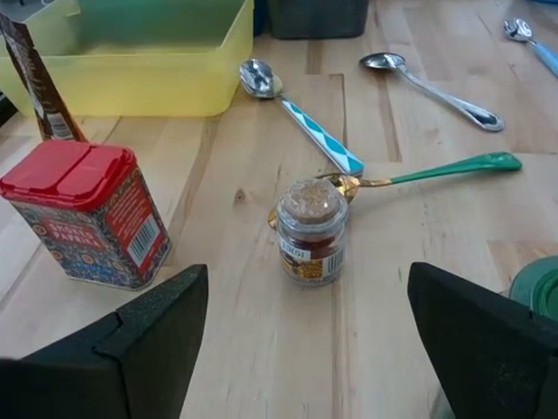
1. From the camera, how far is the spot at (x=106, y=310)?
It's roughly 0.231 meters from the lens.
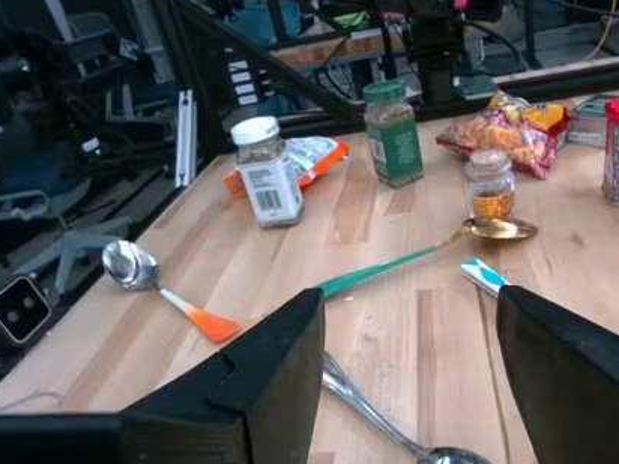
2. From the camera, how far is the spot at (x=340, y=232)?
It's roughly 0.473 meters from the lens.
